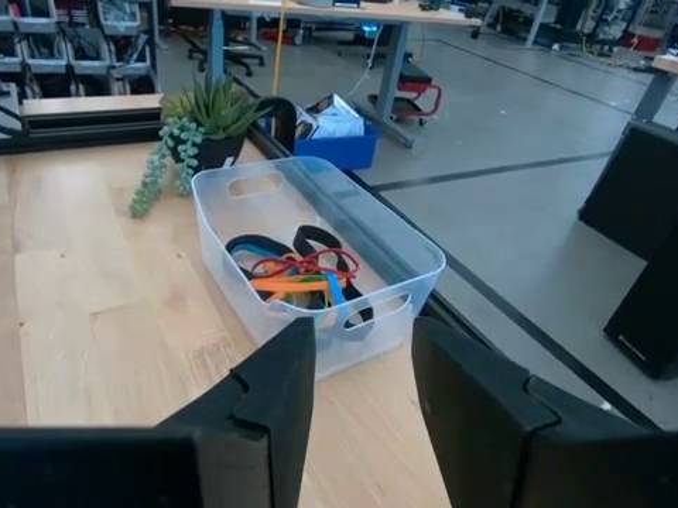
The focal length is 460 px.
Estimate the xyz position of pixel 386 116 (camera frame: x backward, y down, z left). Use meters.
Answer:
(-3.019, -0.902, -0.307)

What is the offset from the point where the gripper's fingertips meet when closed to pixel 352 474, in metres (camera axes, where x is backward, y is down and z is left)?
(-0.167, 0.115, -0.003)

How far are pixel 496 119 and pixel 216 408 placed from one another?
389.9cm

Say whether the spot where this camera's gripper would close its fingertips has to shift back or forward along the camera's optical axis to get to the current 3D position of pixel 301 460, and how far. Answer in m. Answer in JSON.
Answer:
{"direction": "back", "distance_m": 0.025}

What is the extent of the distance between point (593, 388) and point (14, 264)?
1615mm

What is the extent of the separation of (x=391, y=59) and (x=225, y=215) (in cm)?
270.4

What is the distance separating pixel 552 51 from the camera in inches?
234.60

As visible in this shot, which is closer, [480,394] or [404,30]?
[480,394]

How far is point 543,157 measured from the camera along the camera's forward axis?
121.92 inches

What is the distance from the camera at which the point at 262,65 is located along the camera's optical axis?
3659mm

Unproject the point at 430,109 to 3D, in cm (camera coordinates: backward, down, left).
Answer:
(-341.8, -107.1, -67.0)

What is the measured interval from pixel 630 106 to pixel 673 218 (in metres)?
3.036

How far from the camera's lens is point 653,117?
221.9 centimetres

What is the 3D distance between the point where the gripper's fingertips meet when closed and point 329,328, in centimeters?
18.5

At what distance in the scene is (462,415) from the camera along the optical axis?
0.078 metres

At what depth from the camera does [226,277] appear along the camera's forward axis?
0.360m

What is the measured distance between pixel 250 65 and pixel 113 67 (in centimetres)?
180.9

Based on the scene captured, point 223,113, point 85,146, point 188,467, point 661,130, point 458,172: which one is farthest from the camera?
point 458,172

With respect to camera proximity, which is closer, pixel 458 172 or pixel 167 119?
pixel 167 119

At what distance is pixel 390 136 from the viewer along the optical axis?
9.818 feet

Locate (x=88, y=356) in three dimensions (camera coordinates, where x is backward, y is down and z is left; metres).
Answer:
(-0.315, 0.073, 0.178)

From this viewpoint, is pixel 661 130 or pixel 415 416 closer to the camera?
pixel 415 416

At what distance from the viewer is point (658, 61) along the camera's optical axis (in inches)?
79.08

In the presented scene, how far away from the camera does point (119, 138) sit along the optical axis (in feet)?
1.914

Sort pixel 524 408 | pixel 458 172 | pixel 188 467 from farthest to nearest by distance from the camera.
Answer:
pixel 458 172 > pixel 524 408 > pixel 188 467

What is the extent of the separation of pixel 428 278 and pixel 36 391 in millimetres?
271

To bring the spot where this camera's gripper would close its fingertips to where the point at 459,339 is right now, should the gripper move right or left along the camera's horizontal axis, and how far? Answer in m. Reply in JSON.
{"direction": "right", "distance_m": 0.019}
